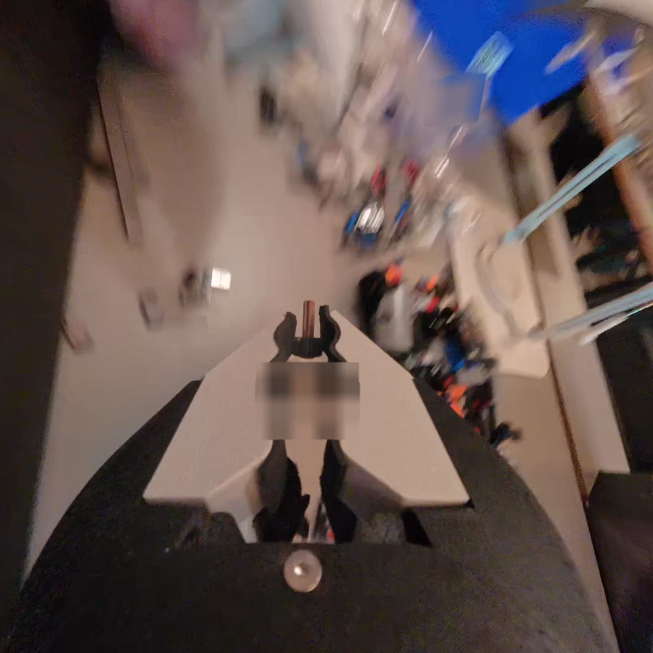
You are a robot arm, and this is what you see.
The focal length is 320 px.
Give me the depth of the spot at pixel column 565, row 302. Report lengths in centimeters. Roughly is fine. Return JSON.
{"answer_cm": 53}
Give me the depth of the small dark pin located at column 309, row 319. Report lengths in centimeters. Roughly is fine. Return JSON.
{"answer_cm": 14}
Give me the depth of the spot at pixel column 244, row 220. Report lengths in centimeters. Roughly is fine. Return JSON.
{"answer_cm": 22}
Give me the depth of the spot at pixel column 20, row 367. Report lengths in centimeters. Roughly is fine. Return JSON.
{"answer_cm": 12}
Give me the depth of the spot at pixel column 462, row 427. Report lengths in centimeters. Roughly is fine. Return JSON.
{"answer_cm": 8}
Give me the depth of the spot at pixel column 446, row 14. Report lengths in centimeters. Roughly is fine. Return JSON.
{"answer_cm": 45}
